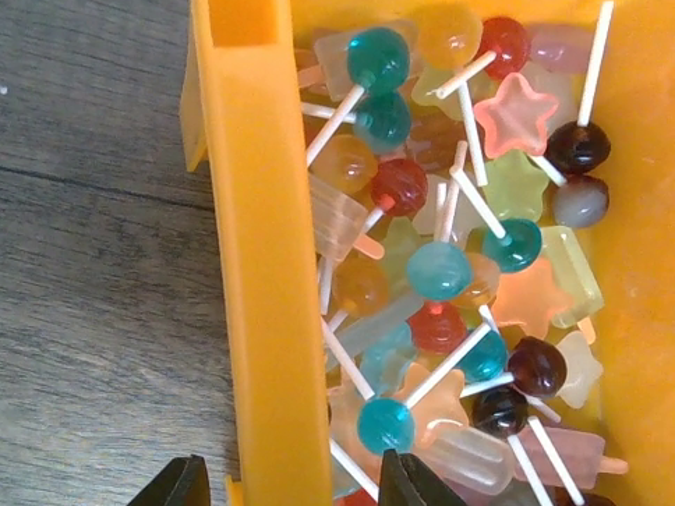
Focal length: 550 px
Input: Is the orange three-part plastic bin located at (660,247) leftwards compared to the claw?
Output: Nope.
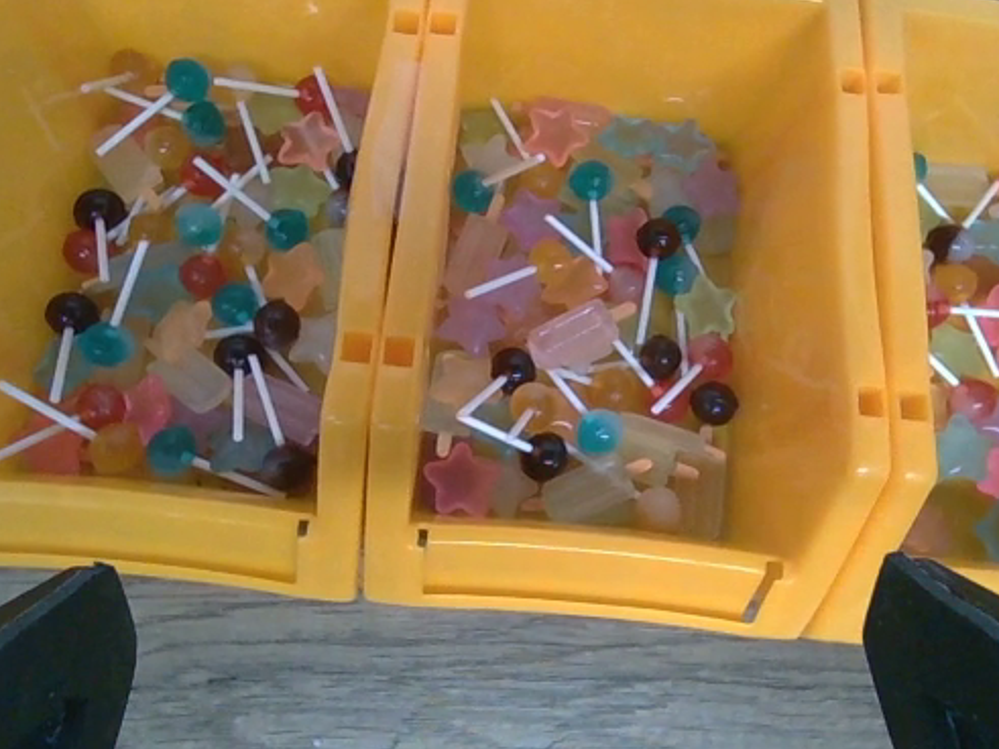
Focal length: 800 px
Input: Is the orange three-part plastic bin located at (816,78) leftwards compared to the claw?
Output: Nope.
